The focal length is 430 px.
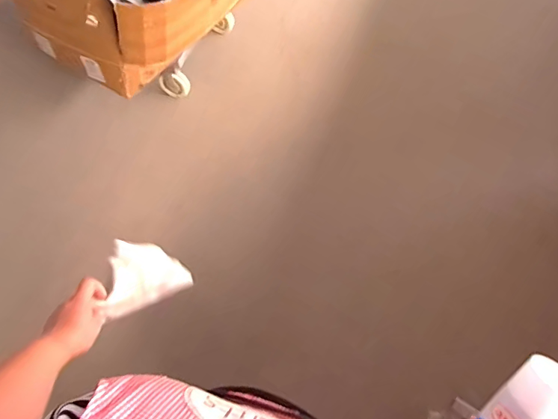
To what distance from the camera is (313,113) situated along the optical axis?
210.8 centimetres

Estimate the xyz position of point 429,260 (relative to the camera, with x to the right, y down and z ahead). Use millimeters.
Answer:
(735, 246, 2116)

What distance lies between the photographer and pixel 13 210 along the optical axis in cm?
185.6

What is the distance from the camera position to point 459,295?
2.00m

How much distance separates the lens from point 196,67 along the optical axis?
187.0cm

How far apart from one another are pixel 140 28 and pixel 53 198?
35.93 inches

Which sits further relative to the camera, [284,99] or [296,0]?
[296,0]

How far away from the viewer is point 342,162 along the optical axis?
2.21 m

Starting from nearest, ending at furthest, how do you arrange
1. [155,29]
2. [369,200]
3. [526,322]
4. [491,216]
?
[155,29] < [526,322] < [491,216] < [369,200]

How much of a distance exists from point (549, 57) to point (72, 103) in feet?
7.32

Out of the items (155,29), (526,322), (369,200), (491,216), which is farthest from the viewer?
(369,200)

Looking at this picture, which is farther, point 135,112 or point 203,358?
point 203,358

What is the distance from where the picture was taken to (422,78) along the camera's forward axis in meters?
2.10

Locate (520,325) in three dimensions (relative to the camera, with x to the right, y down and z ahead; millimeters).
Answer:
(1002, 480, 1803)

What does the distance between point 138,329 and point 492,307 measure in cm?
161.3

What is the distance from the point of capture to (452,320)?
198.2cm

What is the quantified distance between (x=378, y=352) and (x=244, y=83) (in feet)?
4.73

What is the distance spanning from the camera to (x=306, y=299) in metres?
2.27

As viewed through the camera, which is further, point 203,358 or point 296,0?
point 296,0

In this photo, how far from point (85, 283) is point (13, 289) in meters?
1.50

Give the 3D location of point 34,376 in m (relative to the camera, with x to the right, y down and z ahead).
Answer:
(-0.313, 0.214, 0.556)

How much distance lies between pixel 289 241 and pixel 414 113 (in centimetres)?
89.5

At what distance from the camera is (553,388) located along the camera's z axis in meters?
0.43
